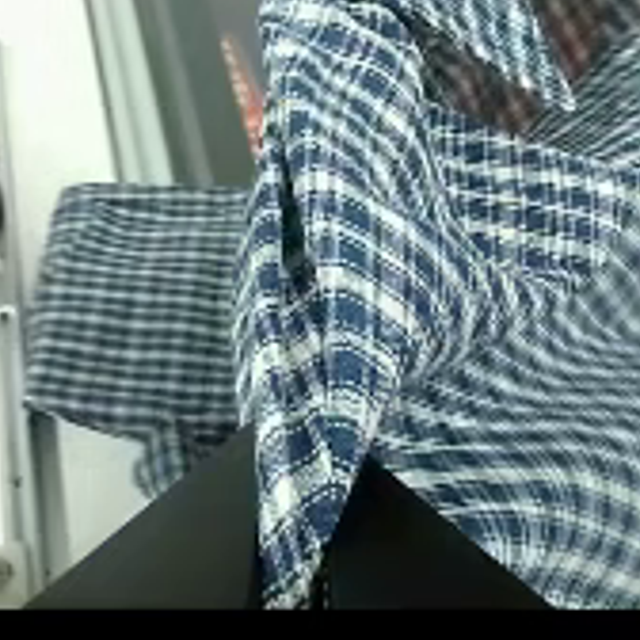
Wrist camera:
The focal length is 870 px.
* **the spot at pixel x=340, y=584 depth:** 9.8 centimeters
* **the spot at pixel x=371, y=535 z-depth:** 10.2 centimeters
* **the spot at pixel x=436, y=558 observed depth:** 9.8 centimeters
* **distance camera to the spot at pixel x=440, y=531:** 10.5 centimeters
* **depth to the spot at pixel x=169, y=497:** 11.4 centimeters
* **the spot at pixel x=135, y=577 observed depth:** 9.8 centimeters
